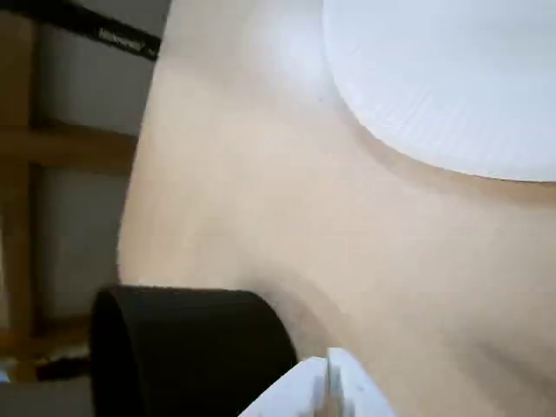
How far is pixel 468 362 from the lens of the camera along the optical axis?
0.349ft

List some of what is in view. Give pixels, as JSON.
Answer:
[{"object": "dish", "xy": [452, 78]}]
